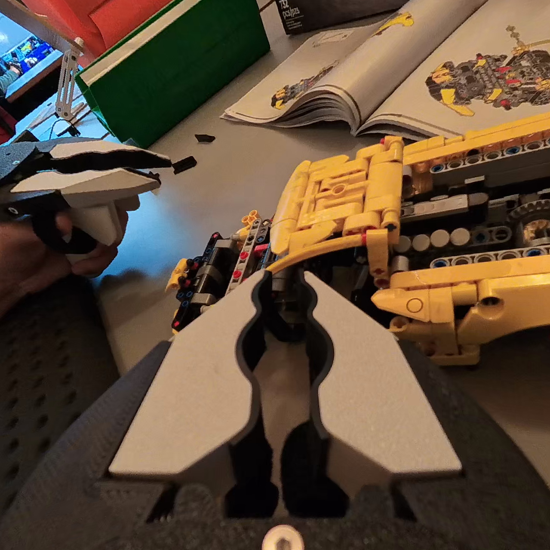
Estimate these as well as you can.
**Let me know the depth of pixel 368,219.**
Roughly 5.6 inches from the viewpoint.

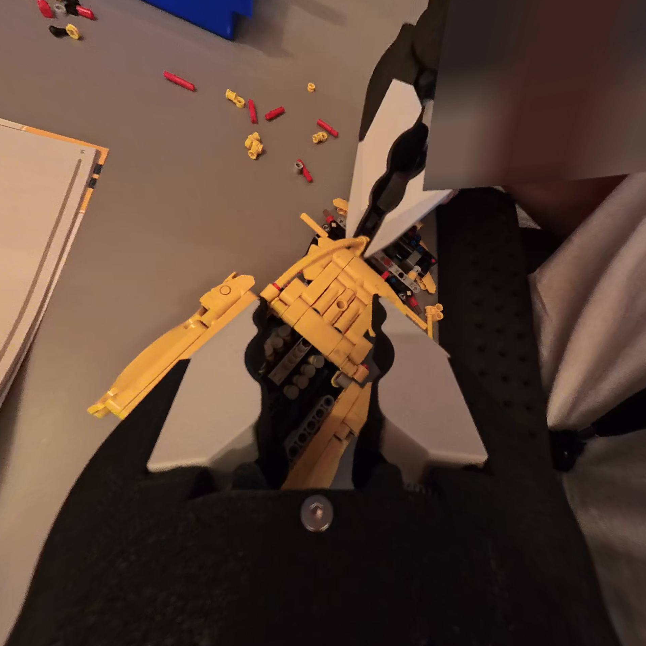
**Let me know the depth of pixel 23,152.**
Roughly 7.2 inches from the viewpoint.

